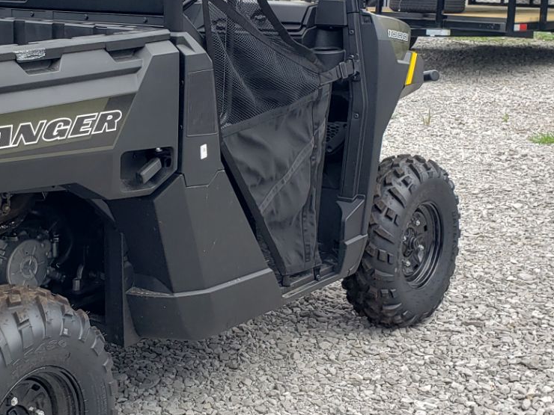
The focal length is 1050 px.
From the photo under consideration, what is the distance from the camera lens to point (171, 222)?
3223mm

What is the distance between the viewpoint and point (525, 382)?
429 centimetres

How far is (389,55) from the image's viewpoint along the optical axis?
14.0ft

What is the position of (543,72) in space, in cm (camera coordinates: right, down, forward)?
(314, -163, 1304)

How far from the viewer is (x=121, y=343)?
11.2 ft

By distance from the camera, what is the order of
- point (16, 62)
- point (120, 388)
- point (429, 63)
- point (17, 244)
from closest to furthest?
1. point (16, 62)
2. point (17, 244)
3. point (120, 388)
4. point (429, 63)

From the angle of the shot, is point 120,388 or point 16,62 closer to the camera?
point 16,62

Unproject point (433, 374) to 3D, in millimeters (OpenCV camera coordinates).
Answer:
(602, 650, 4305)

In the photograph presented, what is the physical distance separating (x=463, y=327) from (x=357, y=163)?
1.05 meters

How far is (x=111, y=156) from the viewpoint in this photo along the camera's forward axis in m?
2.93

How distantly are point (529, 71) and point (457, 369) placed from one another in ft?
30.6

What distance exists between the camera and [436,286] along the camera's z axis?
481 cm

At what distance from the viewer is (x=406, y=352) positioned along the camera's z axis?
14.8ft

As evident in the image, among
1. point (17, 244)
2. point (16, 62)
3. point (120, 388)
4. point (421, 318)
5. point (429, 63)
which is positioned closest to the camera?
point (16, 62)

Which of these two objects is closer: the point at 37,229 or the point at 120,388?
the point at 37,229

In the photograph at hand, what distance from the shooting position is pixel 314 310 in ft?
16.0

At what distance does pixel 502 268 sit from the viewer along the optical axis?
567 centimetres

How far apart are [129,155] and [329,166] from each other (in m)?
1.35

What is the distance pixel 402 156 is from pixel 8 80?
2.39 m

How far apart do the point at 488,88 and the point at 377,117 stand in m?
7.83

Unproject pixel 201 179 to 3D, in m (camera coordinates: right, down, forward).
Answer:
(-0.24, -0.09, 3.27)

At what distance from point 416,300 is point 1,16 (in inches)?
86.8

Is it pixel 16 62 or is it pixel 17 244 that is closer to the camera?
pixel 16 62
